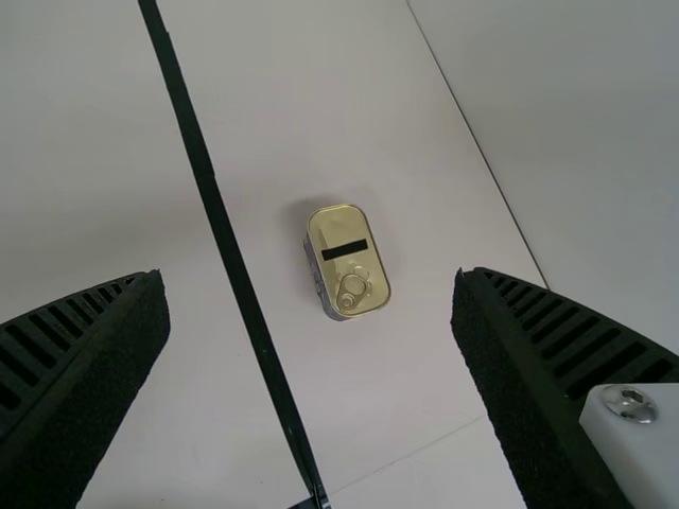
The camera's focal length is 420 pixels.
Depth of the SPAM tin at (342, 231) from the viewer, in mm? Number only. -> 375
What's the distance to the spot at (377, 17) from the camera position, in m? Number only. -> 0.519
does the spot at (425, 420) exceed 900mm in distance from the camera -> no
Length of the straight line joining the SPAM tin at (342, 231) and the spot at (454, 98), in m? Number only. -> 0.261
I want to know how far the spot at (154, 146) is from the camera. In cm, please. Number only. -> 40.7
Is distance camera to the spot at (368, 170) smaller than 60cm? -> yes
